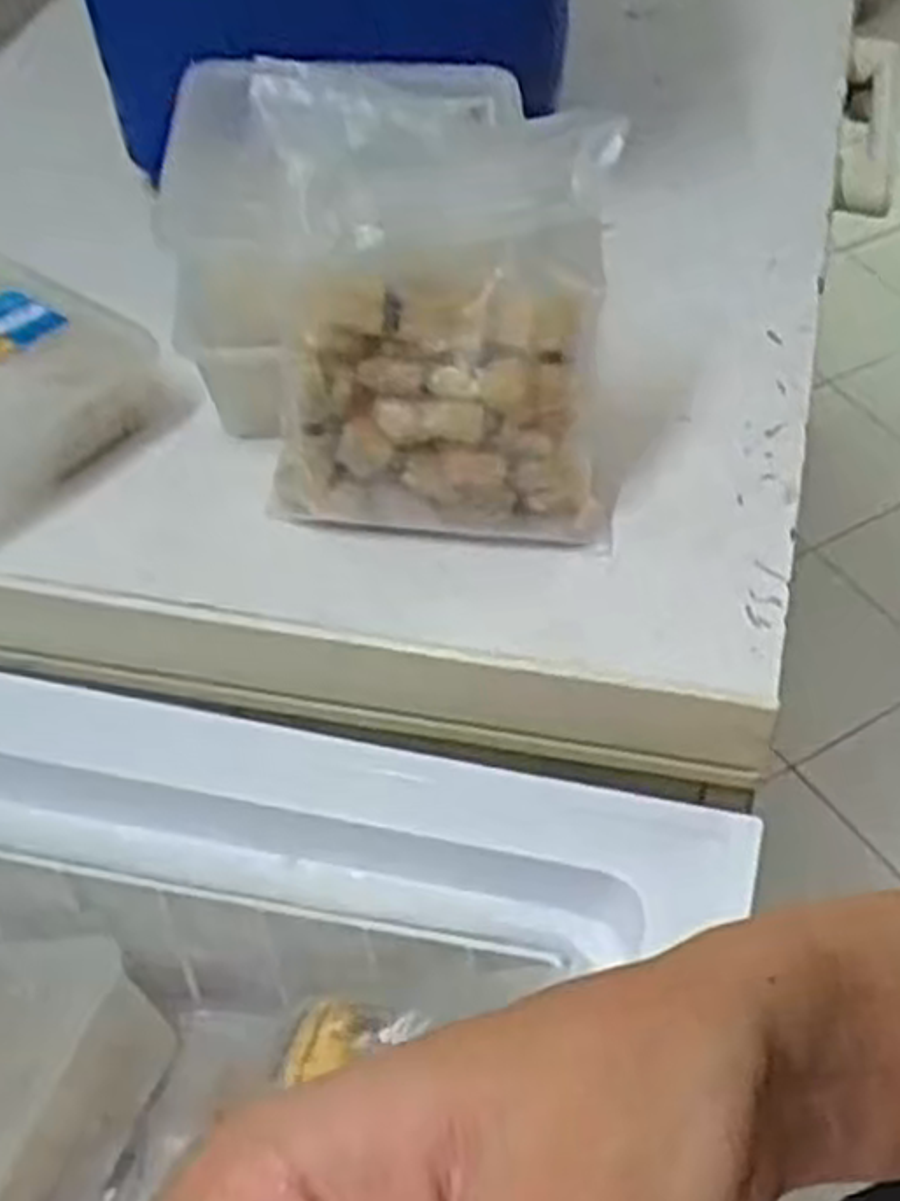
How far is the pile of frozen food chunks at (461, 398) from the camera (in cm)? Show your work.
Edge pixels: (286, 398), (591, 398)
Real size ~ 16.2 cm
Size in pixels = 591 - 286 = 305 px
Focal length ~ 1310 px
Depth = focal length * real size / size in pixels = 1310 * 16.2 / 305 = 69.6 cm
